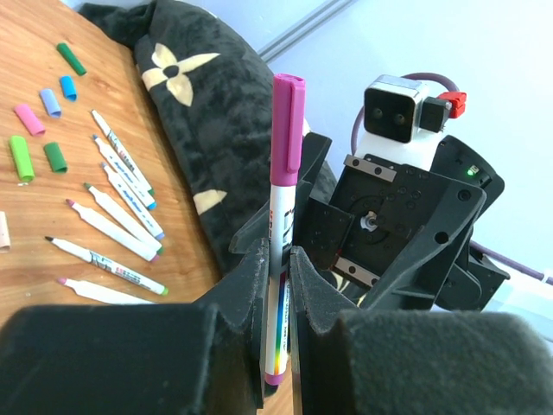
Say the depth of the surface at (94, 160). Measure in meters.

0.390 m

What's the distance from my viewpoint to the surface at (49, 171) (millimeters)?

325 mm

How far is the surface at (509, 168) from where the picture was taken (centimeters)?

67.8 cm

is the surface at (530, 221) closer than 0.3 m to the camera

No

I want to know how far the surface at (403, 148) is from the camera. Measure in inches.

10.3 in

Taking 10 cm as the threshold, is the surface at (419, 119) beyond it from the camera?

Yes

